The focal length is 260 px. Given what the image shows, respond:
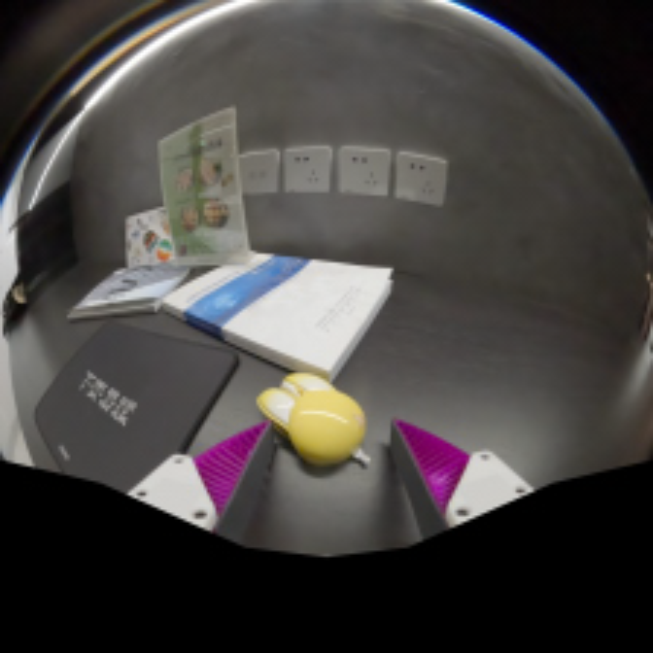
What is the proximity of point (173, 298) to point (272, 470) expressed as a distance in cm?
30.2

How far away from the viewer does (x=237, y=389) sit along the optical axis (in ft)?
0.782

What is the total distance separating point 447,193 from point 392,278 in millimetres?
192

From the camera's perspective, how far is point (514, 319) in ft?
1.165

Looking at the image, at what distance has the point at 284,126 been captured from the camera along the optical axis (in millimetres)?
361

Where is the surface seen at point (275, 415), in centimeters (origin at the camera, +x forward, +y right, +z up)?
(18.7, -4.0, -6.9)

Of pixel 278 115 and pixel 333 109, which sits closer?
pixel 333 109

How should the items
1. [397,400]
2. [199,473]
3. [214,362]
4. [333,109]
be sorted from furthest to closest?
1. [333,109]
2. [214,362]
3. [397,400]
4. [199,473]

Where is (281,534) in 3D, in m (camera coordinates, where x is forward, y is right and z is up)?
(0.126, -0.031, -0.143)

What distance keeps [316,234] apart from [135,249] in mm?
503

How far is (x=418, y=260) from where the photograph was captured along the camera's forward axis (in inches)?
17.81

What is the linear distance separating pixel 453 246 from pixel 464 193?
10.5 cm

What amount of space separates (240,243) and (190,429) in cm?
35.1

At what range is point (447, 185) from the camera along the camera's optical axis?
1.176ft

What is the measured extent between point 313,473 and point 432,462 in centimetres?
10.5

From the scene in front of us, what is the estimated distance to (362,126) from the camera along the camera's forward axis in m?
0.336

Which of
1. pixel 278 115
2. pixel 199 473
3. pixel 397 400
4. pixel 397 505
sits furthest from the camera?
pixel 278 115

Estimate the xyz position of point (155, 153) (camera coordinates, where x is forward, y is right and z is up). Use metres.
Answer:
(0.420, -0.446, 0.450)

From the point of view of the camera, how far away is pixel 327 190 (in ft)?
1.375

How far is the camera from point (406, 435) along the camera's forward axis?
0.453ft

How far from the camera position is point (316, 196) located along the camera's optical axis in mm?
430
